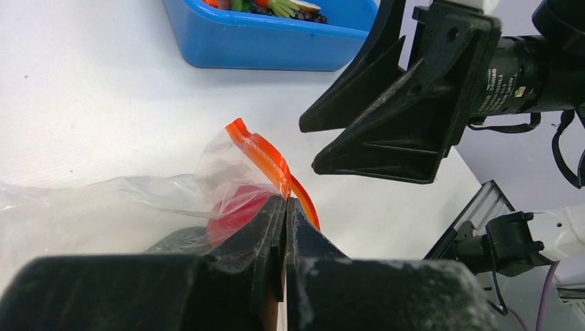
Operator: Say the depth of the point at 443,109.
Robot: approximately 184 millimetres
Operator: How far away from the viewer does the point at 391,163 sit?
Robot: approximately 208 millimetres
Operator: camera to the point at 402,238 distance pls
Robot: approximately 516 millimetres
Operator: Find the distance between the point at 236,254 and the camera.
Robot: approximately 78 millimetres
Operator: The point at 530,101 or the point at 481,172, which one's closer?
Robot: the point at 530,101
